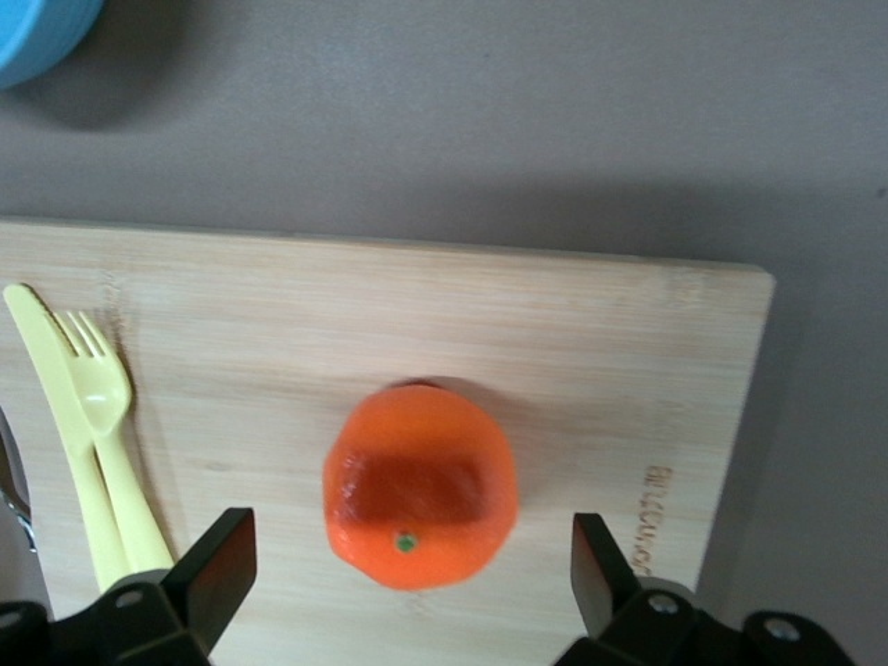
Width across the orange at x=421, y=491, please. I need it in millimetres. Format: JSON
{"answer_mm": 70}
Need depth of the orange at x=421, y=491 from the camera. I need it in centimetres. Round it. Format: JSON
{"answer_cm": 18}
